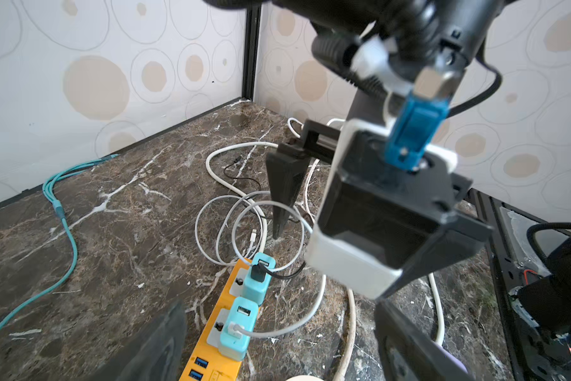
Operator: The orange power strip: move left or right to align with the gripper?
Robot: Right
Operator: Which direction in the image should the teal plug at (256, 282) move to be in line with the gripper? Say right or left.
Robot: Right
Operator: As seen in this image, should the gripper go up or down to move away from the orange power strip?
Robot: Up
